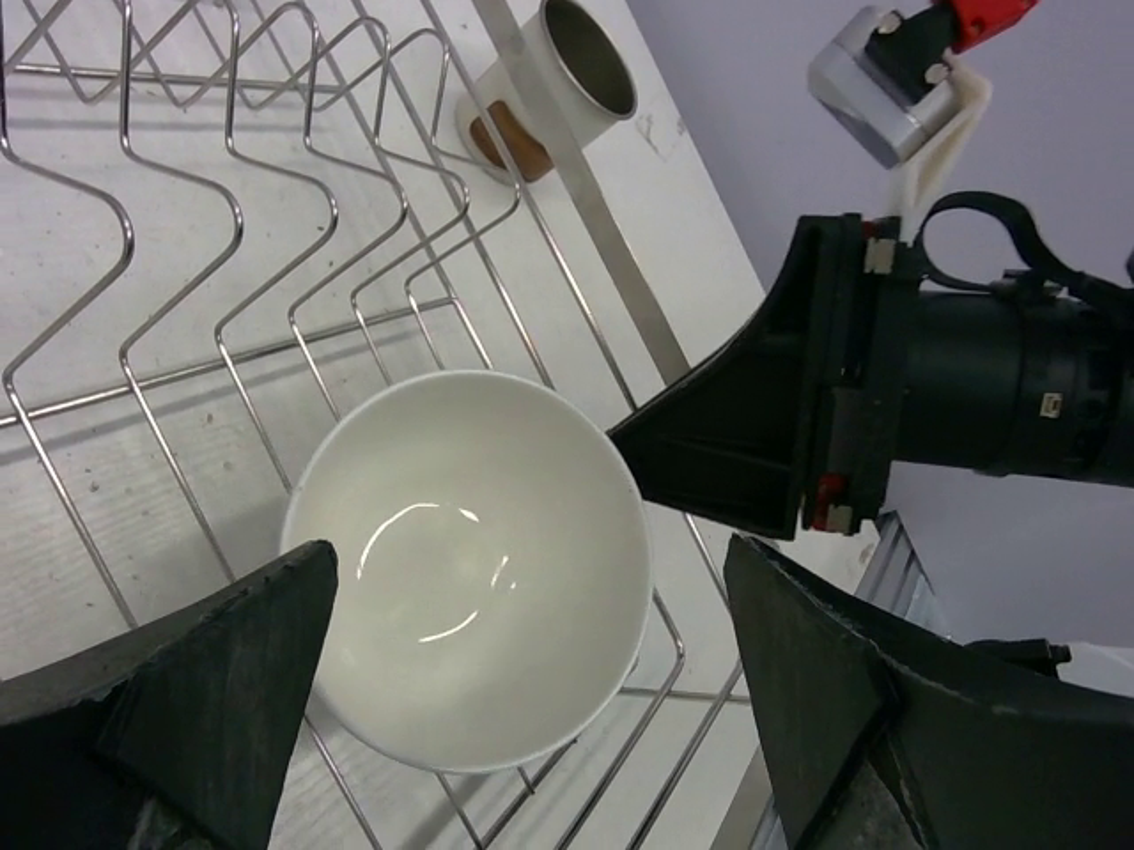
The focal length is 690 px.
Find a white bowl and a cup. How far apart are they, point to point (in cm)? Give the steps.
White bowl: at (482, 514), depth ≈ 23.9 cm
Cup: at (605, 84), depth ≈ 41.7 cm
Gap across the image ≈ 24.4 cm
Depth gap = 41.7 − 23.9 = 17.8 cm
Straight-line distance = √(gap across the image² + depth gap²) = √(24.4² + 17.8²) = 30.2 cm
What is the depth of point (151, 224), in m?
0.256
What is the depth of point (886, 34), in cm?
19.2
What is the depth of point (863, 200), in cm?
65.4
